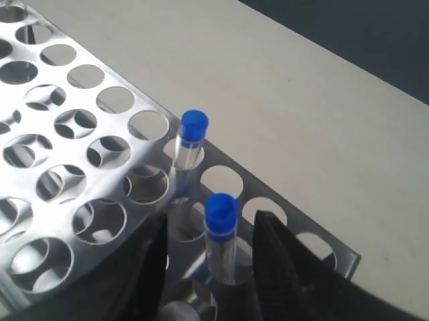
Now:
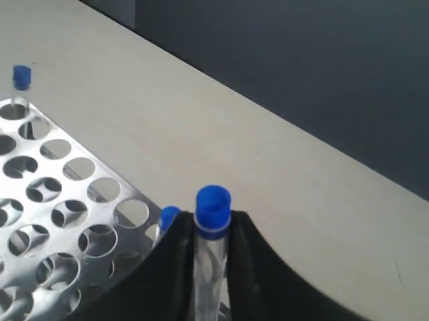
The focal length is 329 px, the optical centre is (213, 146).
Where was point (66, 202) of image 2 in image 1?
[70, 111]
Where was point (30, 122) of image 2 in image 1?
[30, 26]
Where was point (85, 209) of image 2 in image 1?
[93, 119]
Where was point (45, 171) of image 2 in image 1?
[47, 78]
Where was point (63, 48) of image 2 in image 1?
out of view
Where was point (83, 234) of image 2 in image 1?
[92, 146]
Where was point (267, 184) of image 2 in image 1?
[300, 115]
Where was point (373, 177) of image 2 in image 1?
[420, 111]
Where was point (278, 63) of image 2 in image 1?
out of view
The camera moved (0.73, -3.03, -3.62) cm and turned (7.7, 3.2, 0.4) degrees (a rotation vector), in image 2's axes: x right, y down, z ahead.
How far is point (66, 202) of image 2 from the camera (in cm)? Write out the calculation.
In image 1: (70, 111)
Lens distortion: small
Corrected for the turn = (70, 111) rotated by (-7.7, -3.2, -0.4) degrees = (48, 156)
Shift in y = 156 - 202 = -46 px
Pixels from centre = 156 - 146 = 10 px
Depth = (focal length · move down - pixels from centre · move ahead) / shift = (329 · (-3.03) - 10 · (-3.62)) / (-46) = (-996.87 - (-36.2)) / (-46) = -960.67 / (-46) = 20.9 cm
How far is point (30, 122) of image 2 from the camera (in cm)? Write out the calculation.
In image 1: (30, 26)
Lens distortion: small
Corrected for the turn = (30, 26) rotated by (-7.7, -3.2, -0.4) degrees = (12, 72)
Shift in y = 72 - 122 = -50 px
Pixels from centre = 72 - 146 = -74 px
Depth = (focal length · move down - pixels from centre · move ahead) / shift = (329 · (-3.03) - (-74) · (-3.62)) / (-50) = (-996.87 - 267.88) / (-50) = -1264.75 / (-50) = 25.3 cm
